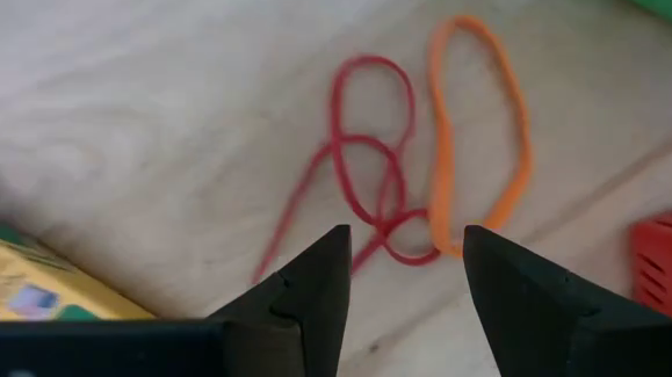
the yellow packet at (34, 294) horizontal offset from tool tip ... Left 105 millimeters
